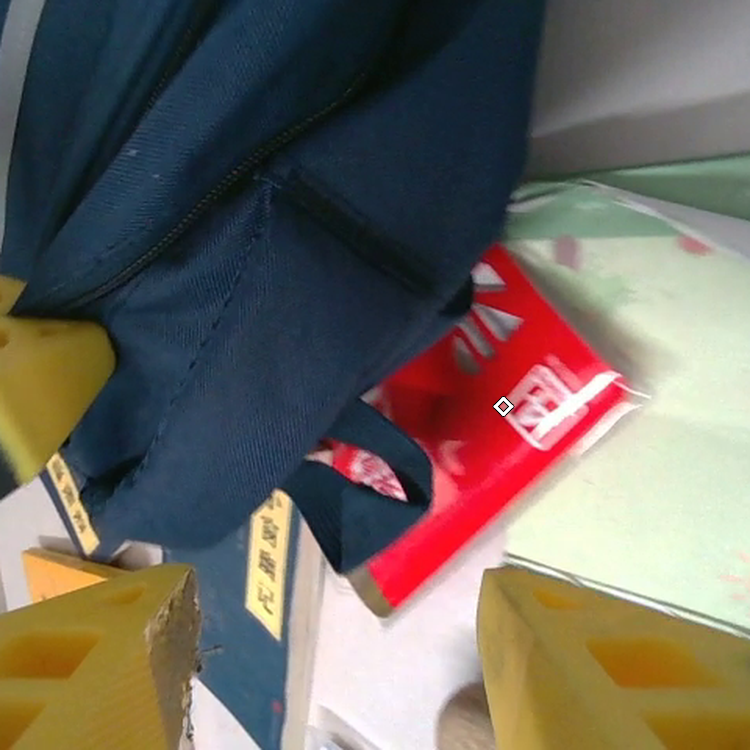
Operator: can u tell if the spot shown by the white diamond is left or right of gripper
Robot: I'd say right.
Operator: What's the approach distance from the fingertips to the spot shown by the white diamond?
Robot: I'd say 97 millimetres.
